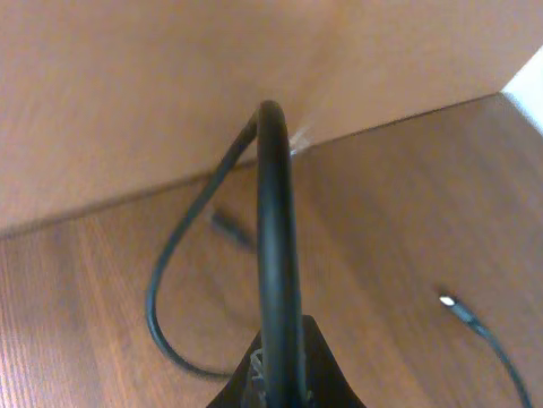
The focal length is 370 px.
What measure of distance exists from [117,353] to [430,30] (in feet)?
1.220

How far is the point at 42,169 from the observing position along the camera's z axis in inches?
9.85

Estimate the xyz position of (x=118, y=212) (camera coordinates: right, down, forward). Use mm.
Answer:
(-130, 7, 322)

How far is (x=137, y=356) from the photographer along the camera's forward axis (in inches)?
10.70

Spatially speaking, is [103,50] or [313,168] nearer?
[103,50]

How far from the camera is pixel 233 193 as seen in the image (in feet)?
1.169

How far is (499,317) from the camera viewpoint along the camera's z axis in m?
0.354

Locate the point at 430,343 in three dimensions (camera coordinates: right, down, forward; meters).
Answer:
(0.145, 0.128, 0.325)

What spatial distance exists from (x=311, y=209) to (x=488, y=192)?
243 mm

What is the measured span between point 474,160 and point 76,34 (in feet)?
1.500

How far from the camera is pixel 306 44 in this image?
26.3 centimetres

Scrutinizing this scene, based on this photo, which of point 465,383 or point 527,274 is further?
point 527,274

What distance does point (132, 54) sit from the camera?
0.683ft

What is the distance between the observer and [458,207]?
1.362 ft

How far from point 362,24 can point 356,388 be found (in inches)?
11.21

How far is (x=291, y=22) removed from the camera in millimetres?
238

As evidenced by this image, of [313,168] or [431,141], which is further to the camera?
[431,141]
